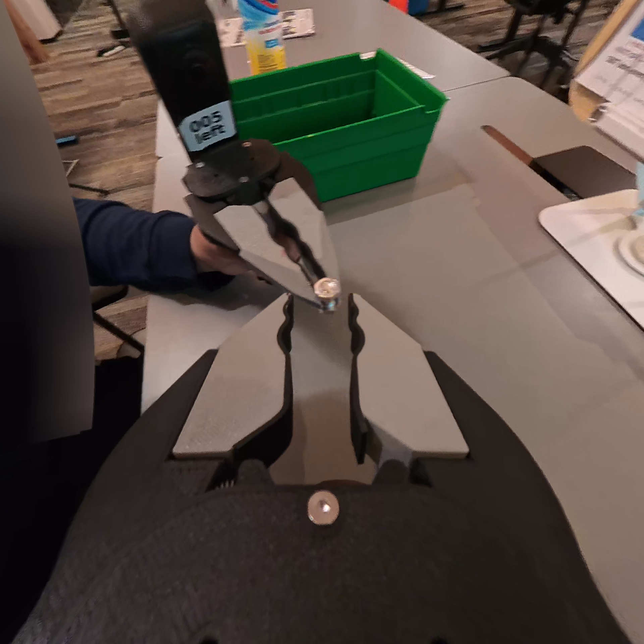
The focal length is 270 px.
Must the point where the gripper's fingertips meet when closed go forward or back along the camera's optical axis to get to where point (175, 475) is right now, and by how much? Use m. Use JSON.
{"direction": "back", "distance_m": 0.094}

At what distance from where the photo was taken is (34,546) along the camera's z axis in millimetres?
221

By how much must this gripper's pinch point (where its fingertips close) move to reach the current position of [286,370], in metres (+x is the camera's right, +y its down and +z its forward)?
(-0.011, 0.030, -0.066)

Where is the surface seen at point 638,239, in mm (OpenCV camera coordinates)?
(370, -96, 317)

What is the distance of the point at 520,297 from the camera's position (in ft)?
0.993

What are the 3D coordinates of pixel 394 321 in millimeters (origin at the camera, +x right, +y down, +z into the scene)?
(81, -1, 300)

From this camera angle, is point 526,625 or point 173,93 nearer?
point 526,625

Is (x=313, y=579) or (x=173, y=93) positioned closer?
(x=313, y=579)

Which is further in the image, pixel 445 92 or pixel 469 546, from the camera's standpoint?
pixel 445 92

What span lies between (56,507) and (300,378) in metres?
0.243

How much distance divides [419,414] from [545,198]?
18.38 inches

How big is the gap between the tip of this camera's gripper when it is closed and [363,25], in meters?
1.114

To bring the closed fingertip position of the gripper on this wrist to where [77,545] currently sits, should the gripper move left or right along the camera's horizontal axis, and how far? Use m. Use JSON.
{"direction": "left", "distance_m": 0.043}

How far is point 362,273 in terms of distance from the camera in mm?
338

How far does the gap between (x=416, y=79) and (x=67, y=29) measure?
6.845 m

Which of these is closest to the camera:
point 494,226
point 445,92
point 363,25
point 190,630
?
point 190,630

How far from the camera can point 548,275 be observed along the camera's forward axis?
0.315m

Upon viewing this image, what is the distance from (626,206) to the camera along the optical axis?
0.354 meters

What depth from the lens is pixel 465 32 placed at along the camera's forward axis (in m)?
2.770

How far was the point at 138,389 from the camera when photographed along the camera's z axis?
0.342 m

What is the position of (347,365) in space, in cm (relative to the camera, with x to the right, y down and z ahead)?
(2.7, 4.5, 27.8)

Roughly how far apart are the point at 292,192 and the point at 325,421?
196 millimetres

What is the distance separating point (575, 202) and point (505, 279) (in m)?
0.175

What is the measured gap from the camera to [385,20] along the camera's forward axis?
0.830m

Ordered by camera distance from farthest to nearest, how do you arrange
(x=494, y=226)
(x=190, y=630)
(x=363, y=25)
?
(x=363, y=25) → (x=494, y=226) → (x=190, y=630)

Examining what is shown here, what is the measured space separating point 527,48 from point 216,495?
3.425m

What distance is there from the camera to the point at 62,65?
3.310 m
